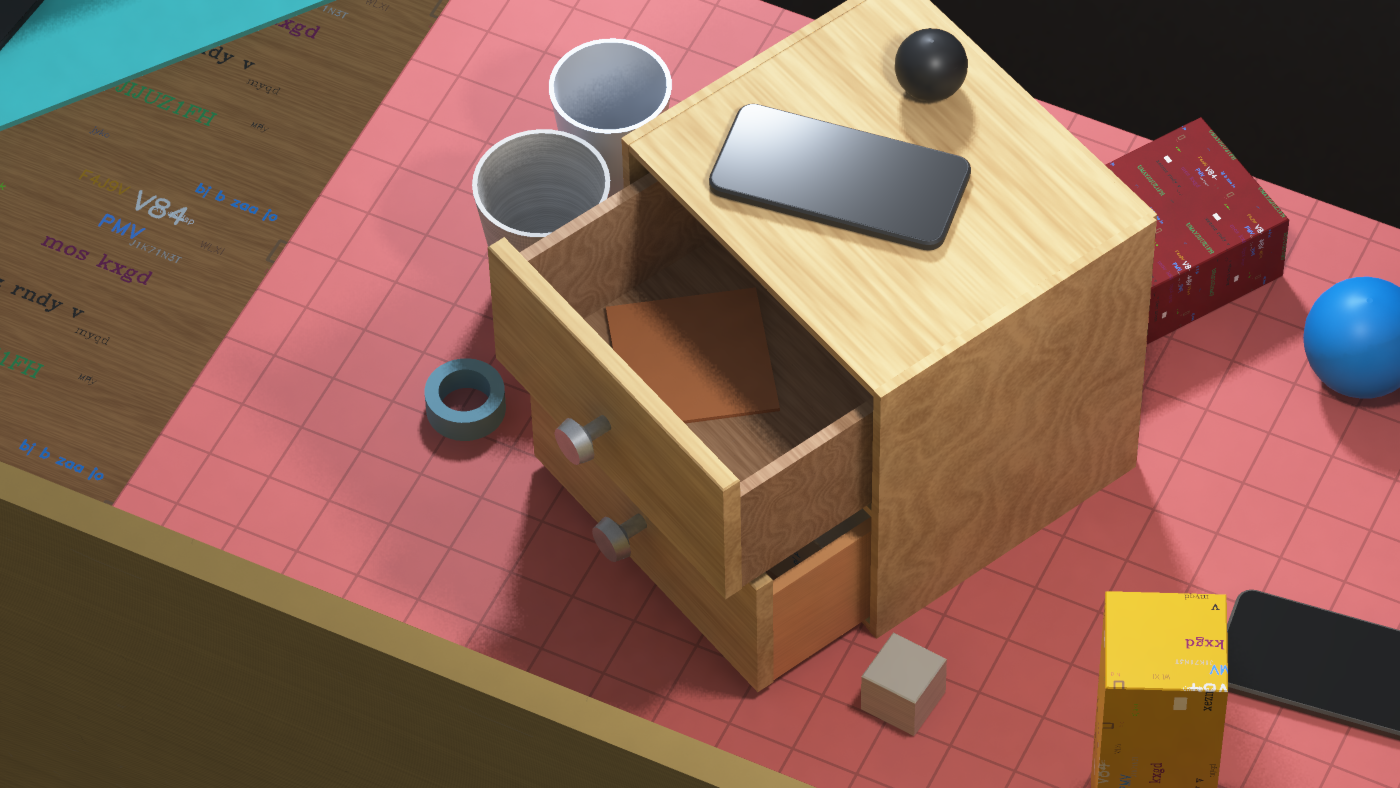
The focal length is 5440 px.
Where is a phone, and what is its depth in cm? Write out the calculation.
Location: (840, 176)
Endpoints: (723, 146), (957, 206)
Size in the image = sqrt((957 - 723)^2 + (206 - 146)^2) = 242 px
Physical size: about 14.1 cm
Distance from the camera = focal length * physical size / size in the image = 5440 * 14.1 / 242 = 317.0 cm
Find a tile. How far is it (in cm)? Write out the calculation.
Location: (699, 353)
Endpoints: (630, 367), (767, 349)
Size in the image = sqrt((767 - 630)^2 + (367 - 349)^2) = 138 px
Physical size: about 8.2 cm
Distance from the camera = focal length * physical size / size in the image = 5440 * 8.2 / 138 = 323.2 cm
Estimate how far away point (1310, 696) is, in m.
3.208
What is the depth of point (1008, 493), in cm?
323.3
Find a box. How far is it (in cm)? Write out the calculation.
Location: (1161, 691)
Endpoints: (1098, 689), (1227, 692)
Size in the image = sqrt((1227 - 1098)^2 + (692 - 689)^2) = 129 px
Physical size: about 7.1 cm
Distance from the camera = focal length * physical size / size in the image = 5440 * 7.1 / 129 = 299.4 cm
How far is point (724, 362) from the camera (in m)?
3.209
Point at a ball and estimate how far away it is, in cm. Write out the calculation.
Location: (1356, 337)
Endpoints: (1351, 278), (1351, 396)
Size in the image = 396 - 278 = 118 px
Physical size: about 7.2 cm
Distance from the camera = focal length * physical size / size in the image = 5440 * 7.2 / 118 = 331.9 cm
